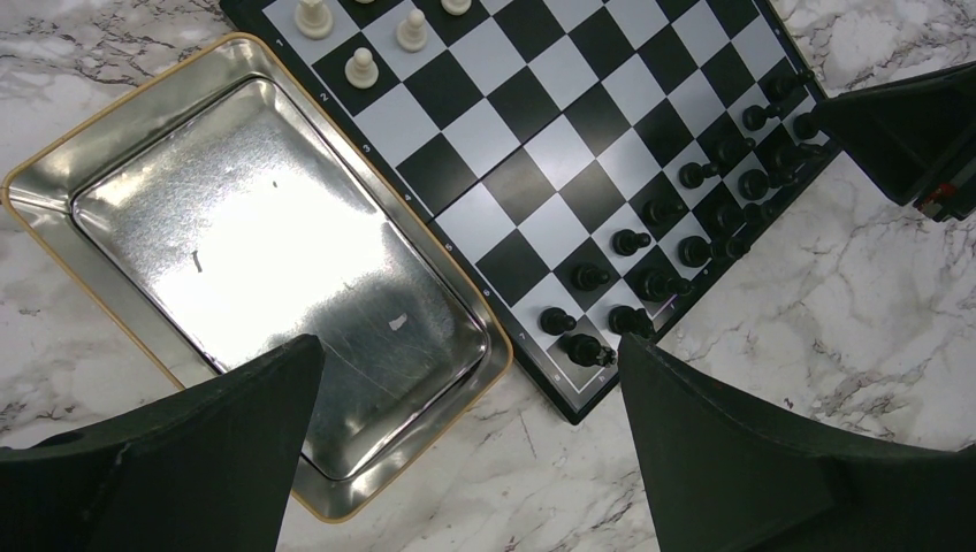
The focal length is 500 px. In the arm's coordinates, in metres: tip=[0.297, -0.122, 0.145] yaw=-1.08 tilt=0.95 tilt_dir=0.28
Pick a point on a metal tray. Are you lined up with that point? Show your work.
Metal tray: at (205, 204)
Where the gripper would land if lowered vertically: (410, 327)
Offset right in the picture: about -0.101 m
Offset up in the picture: about 0.061 m
Picture right, in the arm's axes = (cos(yaw), sin(yaw)) = (cos(-1.08), sin(-1.08)) = (0.471, -0.882)
Picture up, in the arm's axes = (-sin(yaw), cos(yaw)) = (0.882, 0.471)
Move = offset right * picture right + offset up * picture up = -0.101 * (0.471, -0.882) + 0.061 * (0.882, 0.471) = (0.006, 0.118) m
Target = tip + move = (0.297, -0.122) + (0.006, 0.118) = (0.303, -0.004) m
Length of the move = sqrt(0.006^2 + 0.118^2) = 0.118 m
Lined up (within 0.02 m)? 0.118 >= 0.02, so no
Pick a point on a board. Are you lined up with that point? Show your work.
Board: at (530, 127)
Where the gripper would land if lowered vertically: (410, 327)
Offset right in the picture: about 0.062 m
Offset up in the picture: about 0.111 m
Picture right, in the arm's axes = (cos(yaw), sin(yaw)) = (cos(-1.08), sin(-1.08)) = (0.471, -0.882)
Picture up, in the arm's axes = (-sin(yaw), cos(yaw)) = (0.882, 0.471)
Move = offset right * picture right + offset up * picture up = 0.062 * (0.471, -0.882) + 0.111 * (0.882, 0.471) = (0.127, -0.002) m
Target = tip + move = (0.297, -0.122) + (0.127, -0.002) = (0.424, -0.124) m
Length of the move = sqrt(0.127^2 + (-0.002)^2) = 0.127 m
Lined up (within 0.02 m)? 0.127 >= 0.02, so no
